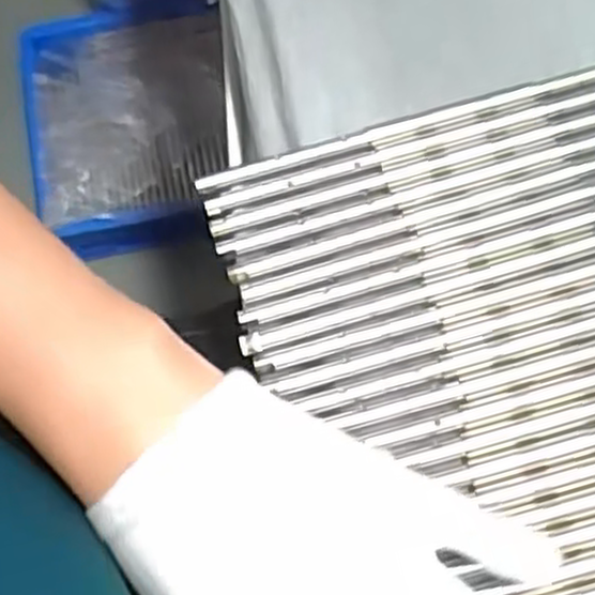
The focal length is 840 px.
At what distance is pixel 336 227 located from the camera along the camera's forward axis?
33.7 cm

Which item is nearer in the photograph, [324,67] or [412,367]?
[412,367]

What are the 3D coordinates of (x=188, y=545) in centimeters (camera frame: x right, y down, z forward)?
(-3.1, 7.2, 25.0)

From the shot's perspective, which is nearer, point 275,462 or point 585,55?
point 275,462

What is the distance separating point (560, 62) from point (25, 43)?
929 mm

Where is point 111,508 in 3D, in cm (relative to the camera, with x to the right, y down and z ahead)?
(-5.2, 5.9, 24.4)

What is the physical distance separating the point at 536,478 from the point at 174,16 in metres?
0.94

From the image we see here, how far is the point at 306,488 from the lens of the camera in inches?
10.40

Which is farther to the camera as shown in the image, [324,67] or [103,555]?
[324,67]

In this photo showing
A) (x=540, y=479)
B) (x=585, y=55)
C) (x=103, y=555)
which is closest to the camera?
(x=103, y=555)

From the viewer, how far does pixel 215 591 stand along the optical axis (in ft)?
0.83

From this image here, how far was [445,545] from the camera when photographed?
27.1 centimetres

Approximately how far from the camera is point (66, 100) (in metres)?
1.08

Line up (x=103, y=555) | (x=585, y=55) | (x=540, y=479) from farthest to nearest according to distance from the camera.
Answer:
(x=585, y=55), (x=540, y=479), (x=103, y=555)

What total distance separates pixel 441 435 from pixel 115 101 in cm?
83.6

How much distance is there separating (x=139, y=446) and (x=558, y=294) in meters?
0.17

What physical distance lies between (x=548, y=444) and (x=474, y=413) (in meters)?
0.03

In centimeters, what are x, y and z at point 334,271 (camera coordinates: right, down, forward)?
(1.5, -1.0, 33.1)

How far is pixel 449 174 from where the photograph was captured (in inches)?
13.37

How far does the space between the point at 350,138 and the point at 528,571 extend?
0.18 m

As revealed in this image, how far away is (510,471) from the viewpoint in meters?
0.30

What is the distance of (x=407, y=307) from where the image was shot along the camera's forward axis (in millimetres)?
325

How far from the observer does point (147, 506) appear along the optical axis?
0.24 meters
